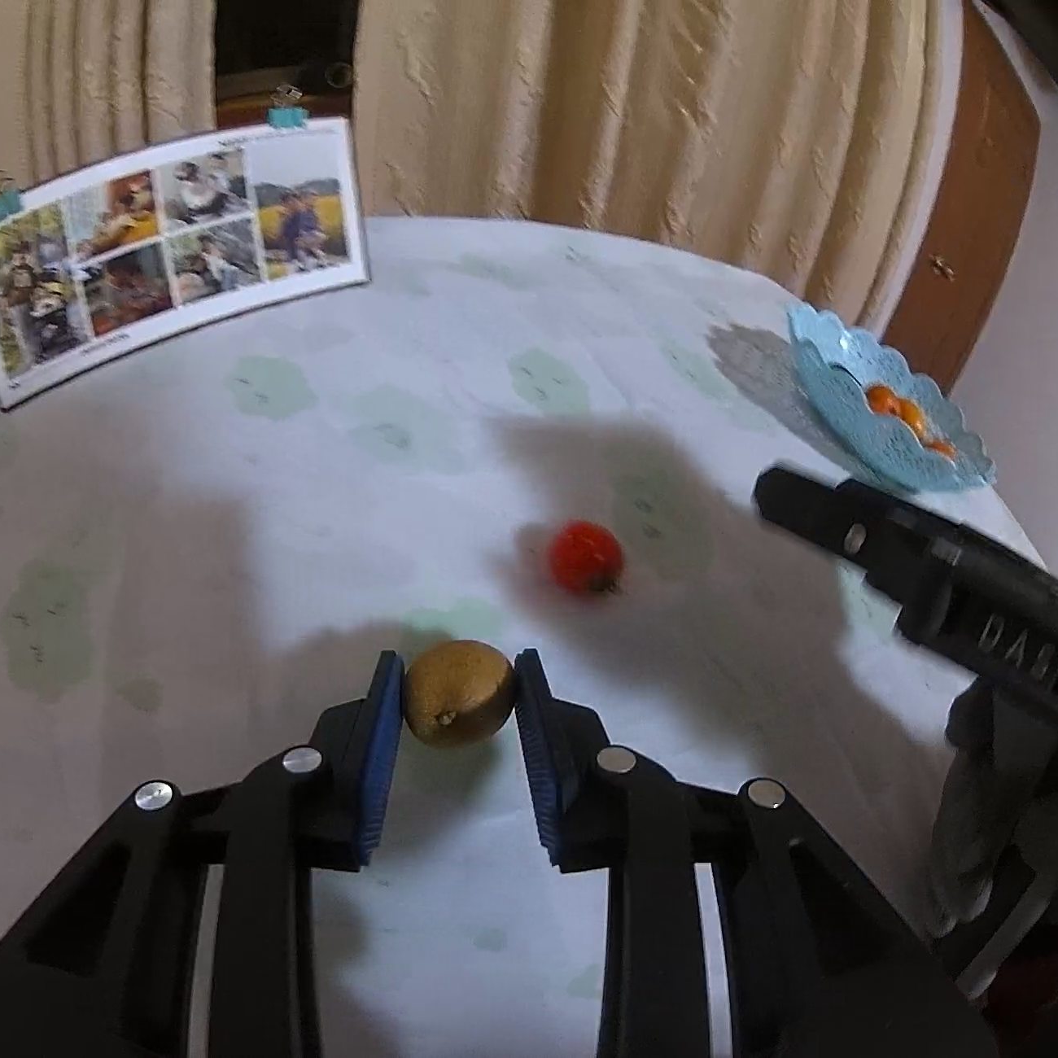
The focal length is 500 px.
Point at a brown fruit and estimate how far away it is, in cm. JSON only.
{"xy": [456, 699], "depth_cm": 10.7}
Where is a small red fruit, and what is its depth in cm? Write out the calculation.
Pixel: (583, 553)
Edge pixels: (548, 557), (622, 557)
Span in the image = 622 − 548 = 74 px
True span ≈ 2.6 cm
Distance = focal length × true span ÷ span in the image = 500 × 2.6 ÷ 74 = 17.6 cm
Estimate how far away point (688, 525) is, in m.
0.208
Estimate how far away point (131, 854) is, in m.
0.049
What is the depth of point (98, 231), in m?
0.216
